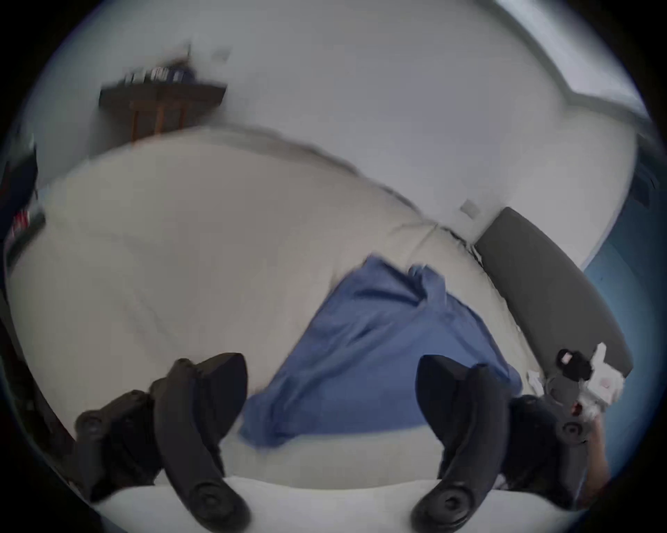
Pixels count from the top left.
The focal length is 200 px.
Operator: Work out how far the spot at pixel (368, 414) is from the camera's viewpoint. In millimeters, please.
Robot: 228 mm.
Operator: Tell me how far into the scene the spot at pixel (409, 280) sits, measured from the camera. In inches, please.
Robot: 20.6 in.
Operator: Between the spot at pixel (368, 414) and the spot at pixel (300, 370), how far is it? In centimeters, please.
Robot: 11.9 cm.
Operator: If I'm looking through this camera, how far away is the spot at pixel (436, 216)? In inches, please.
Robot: 52.7 in.
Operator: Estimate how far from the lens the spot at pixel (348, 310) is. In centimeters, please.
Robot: 36.0 cm.
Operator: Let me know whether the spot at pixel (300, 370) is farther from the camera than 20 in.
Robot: No.
